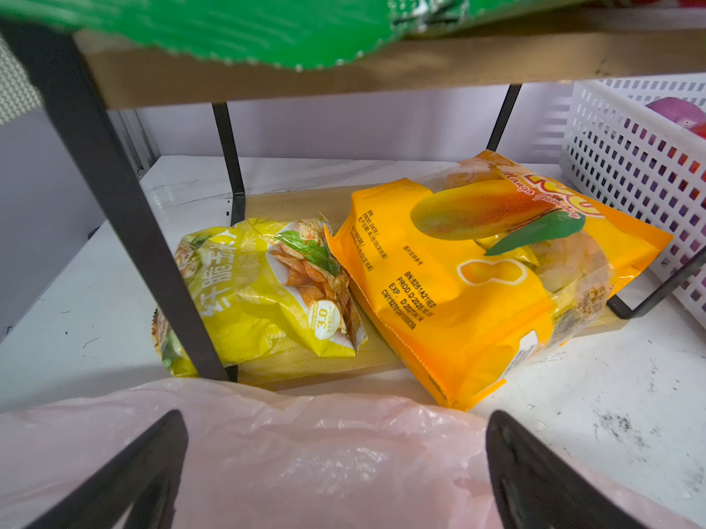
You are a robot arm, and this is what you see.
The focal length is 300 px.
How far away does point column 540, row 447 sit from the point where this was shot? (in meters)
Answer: It's roughly 0.078 m from the lens.
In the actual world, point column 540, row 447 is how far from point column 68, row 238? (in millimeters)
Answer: 369 mm
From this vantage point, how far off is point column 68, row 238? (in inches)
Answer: Point column 68, row 238 sits about 10.4 in away.
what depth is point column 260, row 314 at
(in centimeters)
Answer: Approximately 15.3 cm.
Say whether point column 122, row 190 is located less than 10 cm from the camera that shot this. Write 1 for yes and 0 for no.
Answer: 1
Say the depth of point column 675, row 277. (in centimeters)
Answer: Roughly 19.4 cm from the viewpoint.
